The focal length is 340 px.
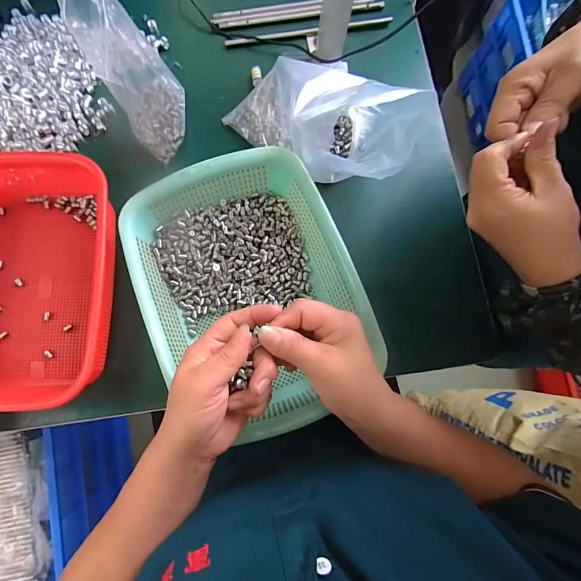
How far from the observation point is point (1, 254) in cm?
42.7

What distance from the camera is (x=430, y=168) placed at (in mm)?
500

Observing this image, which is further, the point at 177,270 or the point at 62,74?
the point at 62,74

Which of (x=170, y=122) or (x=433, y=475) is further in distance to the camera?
(x=170, y=122)

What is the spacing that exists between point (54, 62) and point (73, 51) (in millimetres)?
31

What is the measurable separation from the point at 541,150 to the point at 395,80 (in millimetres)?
355

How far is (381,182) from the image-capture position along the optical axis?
1.681ft

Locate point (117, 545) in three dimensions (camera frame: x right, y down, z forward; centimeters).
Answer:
(-14.3, 21.1, 25.6)

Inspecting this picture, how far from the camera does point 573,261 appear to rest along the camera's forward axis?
0.881ft

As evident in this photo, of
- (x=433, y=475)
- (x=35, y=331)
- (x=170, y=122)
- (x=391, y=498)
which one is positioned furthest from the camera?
(x=170, y=122)

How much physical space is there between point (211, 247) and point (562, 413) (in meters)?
0.90

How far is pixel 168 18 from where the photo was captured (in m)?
0.54

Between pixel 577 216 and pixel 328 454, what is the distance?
0.27 meters

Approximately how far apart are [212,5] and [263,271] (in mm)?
425

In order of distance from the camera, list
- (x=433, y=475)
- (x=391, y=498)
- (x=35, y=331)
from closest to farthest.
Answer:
(x=391, y=498)
(x=433, y=475)
(x=35, y=331)

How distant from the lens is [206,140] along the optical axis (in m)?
0.49

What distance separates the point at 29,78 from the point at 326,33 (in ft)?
1.35

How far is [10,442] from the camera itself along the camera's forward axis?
0.67m

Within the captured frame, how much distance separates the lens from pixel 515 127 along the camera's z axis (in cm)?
29.6

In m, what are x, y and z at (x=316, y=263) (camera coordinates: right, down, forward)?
(0.030, -0.030, 0.431)

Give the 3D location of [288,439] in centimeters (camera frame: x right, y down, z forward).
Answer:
(-0.3, 17.9, 39.4)

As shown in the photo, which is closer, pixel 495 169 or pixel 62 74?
pixel 495 169

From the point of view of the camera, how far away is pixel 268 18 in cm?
53.2
